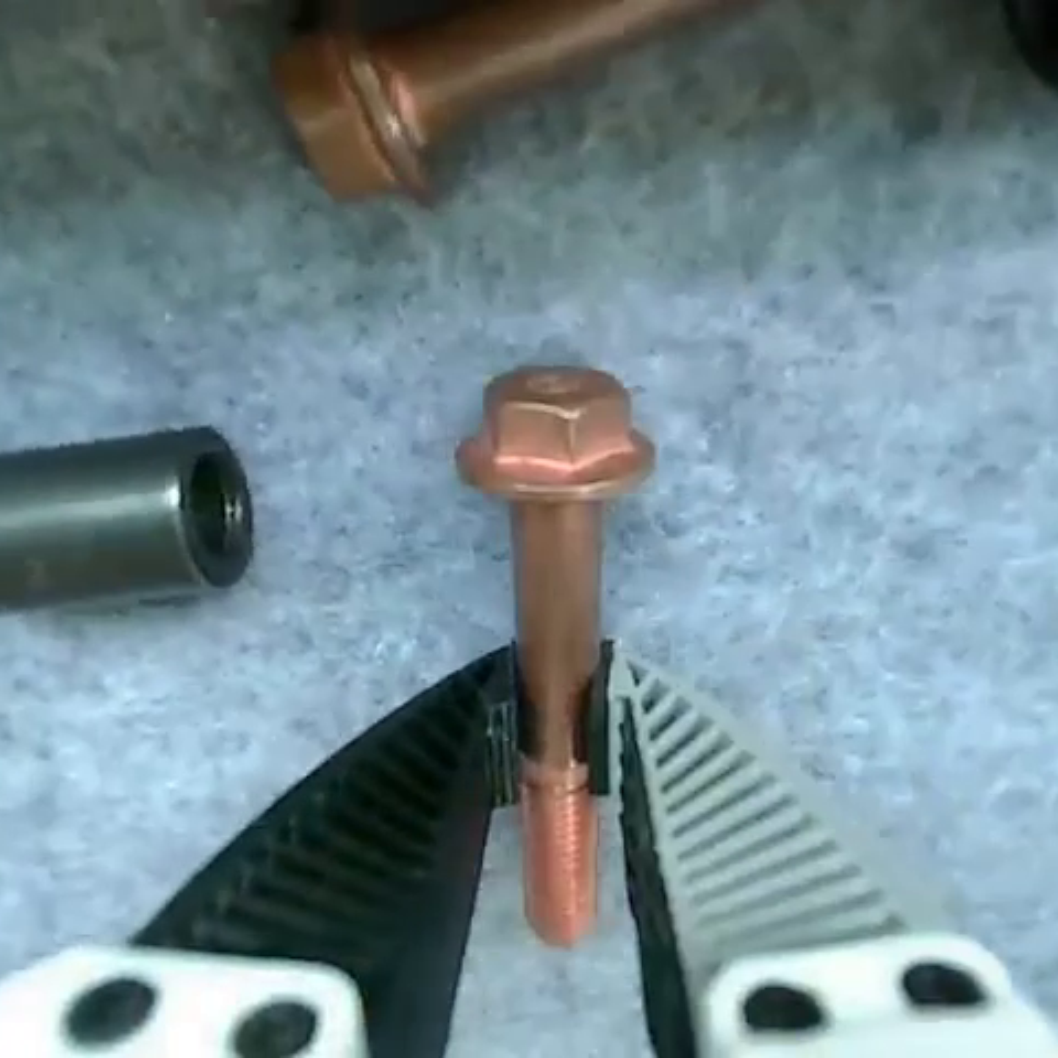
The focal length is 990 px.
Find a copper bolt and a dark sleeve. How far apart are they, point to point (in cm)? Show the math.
Copper bolt: at (554, 596), depth: about 10.8 cm
Dark sleeve: at (71, 521), depth: about 10.2 cm
Offset in the image plane: about 5.0 cm
Depth offset = 10.8 - 10.2 = 0.6 cm
Total distance = sqrt(offset in the image plane^2 + depth offset^2) = sqrt(5.0^2 + 0.6^2) = 5.0 cm
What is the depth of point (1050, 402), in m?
0.11
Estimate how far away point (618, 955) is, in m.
0.14
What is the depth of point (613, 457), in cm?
9.7
